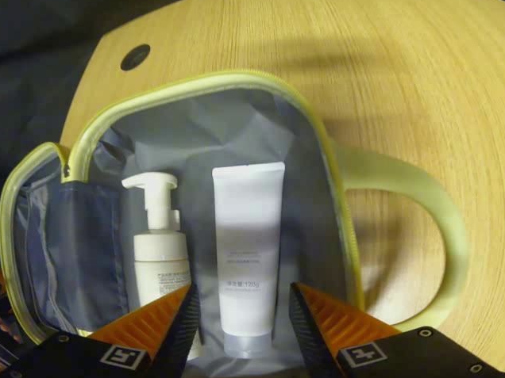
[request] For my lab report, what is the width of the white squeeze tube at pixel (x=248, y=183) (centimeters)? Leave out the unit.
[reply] 4.5
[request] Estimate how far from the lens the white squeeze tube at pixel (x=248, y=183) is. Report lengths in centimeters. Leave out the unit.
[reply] 18.8
